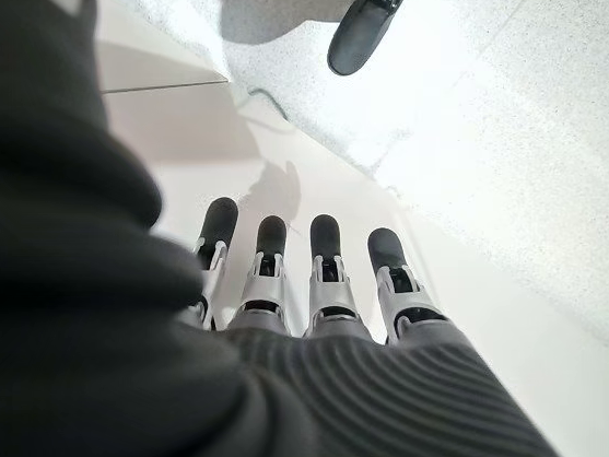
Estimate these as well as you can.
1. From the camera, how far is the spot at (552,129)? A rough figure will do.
About 0.56 metres
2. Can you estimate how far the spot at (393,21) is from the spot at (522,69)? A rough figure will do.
About 0.20 metres
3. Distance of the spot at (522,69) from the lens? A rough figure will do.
About 0.52 metres
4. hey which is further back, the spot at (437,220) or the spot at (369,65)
The spot at (437,220)
